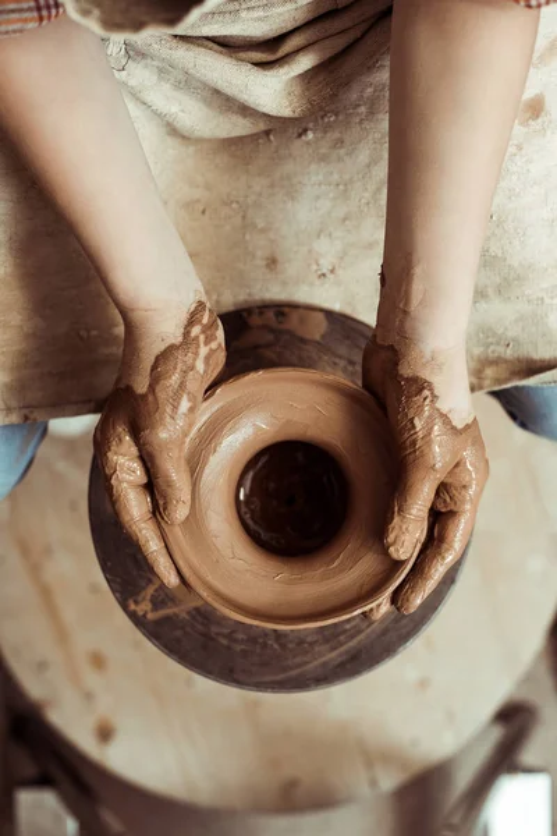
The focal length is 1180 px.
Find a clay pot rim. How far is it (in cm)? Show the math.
Position in the image: (294, 620)
Edges: (291, 367), (291, 629)
Apparent size = 629 − 367 = 262 px
True size ≈ 15.2 cm
Depth = focal length × true size / apparent size = 1180 × 15.2 / 262 = 68.5 cm
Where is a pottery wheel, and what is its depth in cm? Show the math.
Position in the image: (206, 623)
Edges: (242, 687), (281, 308)
Apparent size = √((281 − 242)² + (687 − 308)²) = 381 px
True size ≈ 26.2 cm
Depth = focal length × true size / apparent size = 1180 × 26.2 / 381 = 81.1 cm
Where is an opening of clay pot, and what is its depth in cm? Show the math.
Position in the image: (293, 498)
Edges: (280, 555), (304, 442)
Apparent size = √((304 − 280)² + (555 − 442)²) = 116 px
True size ≈ 7.6 cm
Depth = focal length × true size / apparent size = 1180 × 7.6 / 116 = 77.3 cm
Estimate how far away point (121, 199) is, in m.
0.678
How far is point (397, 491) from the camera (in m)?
0.692
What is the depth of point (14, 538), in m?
1.037
